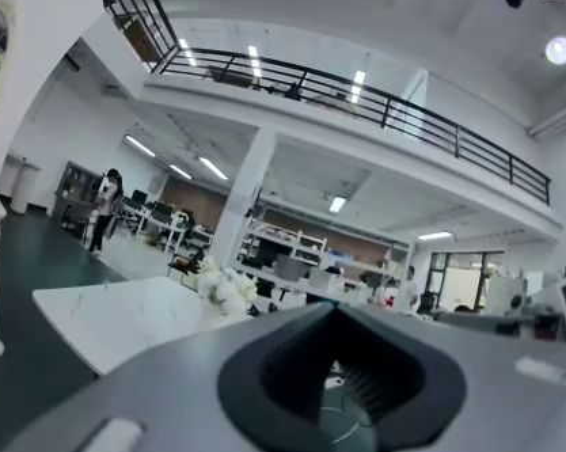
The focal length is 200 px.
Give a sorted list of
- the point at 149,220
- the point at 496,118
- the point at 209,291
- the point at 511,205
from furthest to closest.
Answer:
the point at 149,220 → the point at 496,118 → the point at 511,205 → the point at 209,291

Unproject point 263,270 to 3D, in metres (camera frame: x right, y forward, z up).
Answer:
(-0.233, 2.479, -0.535)

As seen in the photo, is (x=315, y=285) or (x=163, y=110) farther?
(x=163, y=110)

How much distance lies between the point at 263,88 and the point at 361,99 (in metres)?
1.639

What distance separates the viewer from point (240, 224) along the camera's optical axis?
2344 millimetres

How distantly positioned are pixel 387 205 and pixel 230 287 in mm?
4809

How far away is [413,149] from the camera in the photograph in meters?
2.190

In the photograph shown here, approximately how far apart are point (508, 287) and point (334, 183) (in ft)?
15.330

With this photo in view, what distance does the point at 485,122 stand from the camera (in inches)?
104.57

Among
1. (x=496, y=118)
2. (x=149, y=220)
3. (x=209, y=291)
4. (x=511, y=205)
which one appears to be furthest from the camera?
(x=149, y=220)

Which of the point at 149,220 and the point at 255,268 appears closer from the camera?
the point at 255,268

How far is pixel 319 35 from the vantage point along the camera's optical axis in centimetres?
415.3

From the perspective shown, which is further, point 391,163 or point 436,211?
point 436,211

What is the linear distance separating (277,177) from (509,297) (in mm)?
6204

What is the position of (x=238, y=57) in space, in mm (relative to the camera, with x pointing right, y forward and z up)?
(-911, 2924, 2841)

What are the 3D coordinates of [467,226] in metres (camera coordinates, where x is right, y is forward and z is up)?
(4.650, 3.899, -0.095)

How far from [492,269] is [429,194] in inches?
148.27

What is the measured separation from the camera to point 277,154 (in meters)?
3.793

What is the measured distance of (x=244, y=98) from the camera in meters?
2.474

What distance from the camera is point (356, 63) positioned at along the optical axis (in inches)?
175.58

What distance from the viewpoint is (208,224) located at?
687.4 centimetres

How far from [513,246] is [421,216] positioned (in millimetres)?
2694

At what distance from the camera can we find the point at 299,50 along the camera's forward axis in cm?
483.7
